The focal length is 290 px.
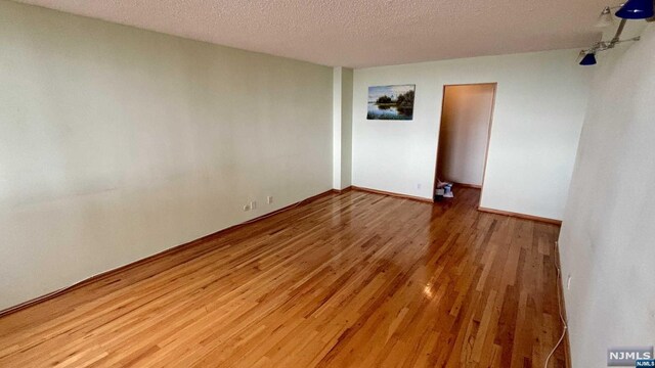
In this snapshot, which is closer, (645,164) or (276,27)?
(645,164)

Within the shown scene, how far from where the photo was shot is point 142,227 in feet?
9.72

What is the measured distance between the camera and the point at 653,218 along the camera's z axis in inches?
39.2

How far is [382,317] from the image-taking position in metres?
2.22

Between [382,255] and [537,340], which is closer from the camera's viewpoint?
[537,340]

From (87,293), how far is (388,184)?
4.61 metres

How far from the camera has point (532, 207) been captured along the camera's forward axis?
13.9ft

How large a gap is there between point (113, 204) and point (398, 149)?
4.33m

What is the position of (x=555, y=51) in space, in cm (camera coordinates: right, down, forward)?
(296, -172, 371)

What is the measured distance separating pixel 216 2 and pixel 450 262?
10.4 feet

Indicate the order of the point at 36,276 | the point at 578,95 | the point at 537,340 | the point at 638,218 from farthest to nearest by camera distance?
the point at 578,95 > the point at 36,276 > the point at 537,340 > the point at 638,218

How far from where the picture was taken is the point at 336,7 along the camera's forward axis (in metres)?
2.15

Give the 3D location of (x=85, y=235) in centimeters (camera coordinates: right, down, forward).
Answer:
(-219, 47, 258)

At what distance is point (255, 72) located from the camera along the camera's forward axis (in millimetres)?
3820

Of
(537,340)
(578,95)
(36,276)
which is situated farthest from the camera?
(578,95)

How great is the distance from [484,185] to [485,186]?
0.02 m

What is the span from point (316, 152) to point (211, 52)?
2.42 meters

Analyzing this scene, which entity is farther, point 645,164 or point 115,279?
point 115,279

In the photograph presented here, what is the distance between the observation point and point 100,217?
266cm

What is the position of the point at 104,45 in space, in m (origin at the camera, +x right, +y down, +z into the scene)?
(-1.95, -1.21, 2.50)

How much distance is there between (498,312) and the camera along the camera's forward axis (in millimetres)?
2277

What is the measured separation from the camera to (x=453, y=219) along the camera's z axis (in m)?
4.33

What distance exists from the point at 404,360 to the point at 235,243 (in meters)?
2.35
